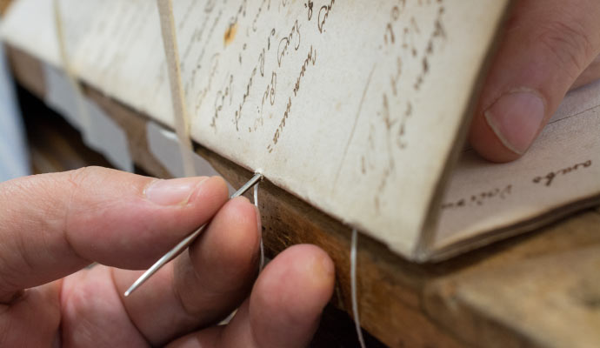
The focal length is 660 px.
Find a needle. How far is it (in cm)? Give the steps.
Location: (186, 241)
Edge pixels: (125, 295), (261, 175)
Apparent size = sqrt((261 - 125)^2 + (295 - 175)^2) = 181 px
True size ≈ 4.3 cm
Distance from the camera = focal length * true size / apparent size = 660 * 4.3 / 181 = 15.7 cm
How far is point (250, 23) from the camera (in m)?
0.175
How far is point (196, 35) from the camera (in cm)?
19.3
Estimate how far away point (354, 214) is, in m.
0.139
